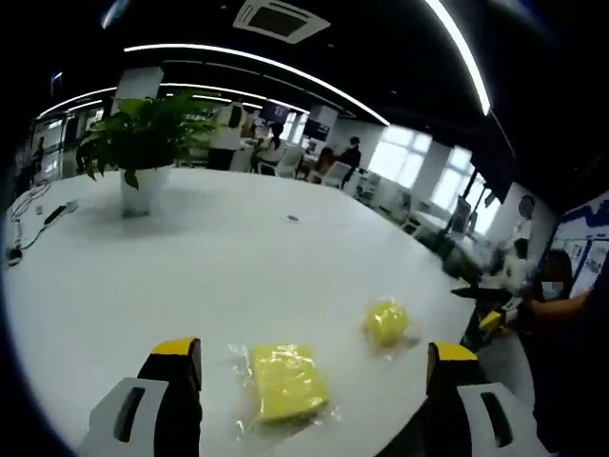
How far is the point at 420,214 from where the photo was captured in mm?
2185

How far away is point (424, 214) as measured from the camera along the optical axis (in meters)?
2.301

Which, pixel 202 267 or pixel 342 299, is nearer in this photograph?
pixel 202 267

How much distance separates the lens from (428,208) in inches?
156.99

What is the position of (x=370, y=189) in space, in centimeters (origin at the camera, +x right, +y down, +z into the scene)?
(137.5, -142.5, 469.5)

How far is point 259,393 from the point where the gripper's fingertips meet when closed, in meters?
0.106

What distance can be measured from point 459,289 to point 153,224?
724 mm

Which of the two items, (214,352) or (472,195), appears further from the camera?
(472,195)

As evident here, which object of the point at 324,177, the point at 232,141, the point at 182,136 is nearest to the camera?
the point at 182,136

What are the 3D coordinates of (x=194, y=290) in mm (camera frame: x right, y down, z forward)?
(-191, 68, 275)

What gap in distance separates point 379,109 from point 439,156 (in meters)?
1.948

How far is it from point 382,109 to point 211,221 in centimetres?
536.9

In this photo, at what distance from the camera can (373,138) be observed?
4.895 meters

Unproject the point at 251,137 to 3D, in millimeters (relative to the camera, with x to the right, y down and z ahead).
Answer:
(-1144, -1998, 3133)

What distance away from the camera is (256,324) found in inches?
10.70

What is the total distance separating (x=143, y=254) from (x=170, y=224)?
0.135 meters

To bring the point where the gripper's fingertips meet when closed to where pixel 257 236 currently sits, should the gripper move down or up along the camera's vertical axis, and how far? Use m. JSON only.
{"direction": "up", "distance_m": 0.078}

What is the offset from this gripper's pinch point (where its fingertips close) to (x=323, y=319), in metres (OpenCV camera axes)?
(0.017, 0.071, 0.203)

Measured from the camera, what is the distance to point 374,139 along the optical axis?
488.0 centimetres

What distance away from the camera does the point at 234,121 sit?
2.090 meters

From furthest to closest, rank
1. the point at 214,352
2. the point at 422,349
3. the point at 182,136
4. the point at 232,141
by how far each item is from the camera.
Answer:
the point at 232,141, the point at 182,136, the point at 422,349, the point at 214,352

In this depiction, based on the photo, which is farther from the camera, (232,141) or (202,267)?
(232,141)

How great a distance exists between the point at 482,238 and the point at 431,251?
3.590 meters

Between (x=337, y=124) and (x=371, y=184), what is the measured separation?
282.1cm

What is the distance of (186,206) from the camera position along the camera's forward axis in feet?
1.613

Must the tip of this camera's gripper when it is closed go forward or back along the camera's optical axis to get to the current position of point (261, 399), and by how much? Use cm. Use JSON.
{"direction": "forward", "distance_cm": 2.3}

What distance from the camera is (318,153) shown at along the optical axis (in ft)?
12.407
